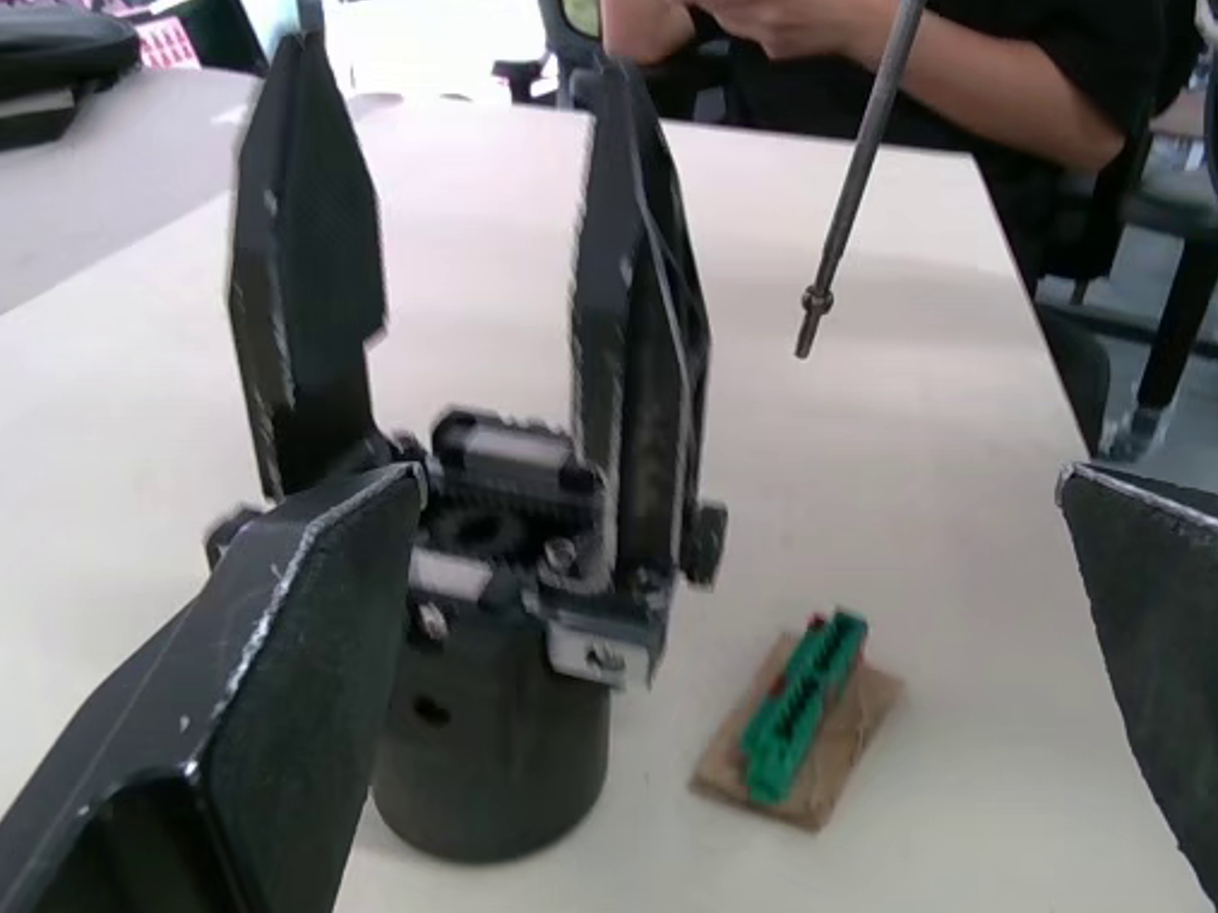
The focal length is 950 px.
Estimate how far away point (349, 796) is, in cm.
7.7
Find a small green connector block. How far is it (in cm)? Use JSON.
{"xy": [779, 734], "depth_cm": 19.5}
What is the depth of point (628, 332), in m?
0.12
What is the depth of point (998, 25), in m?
0.80
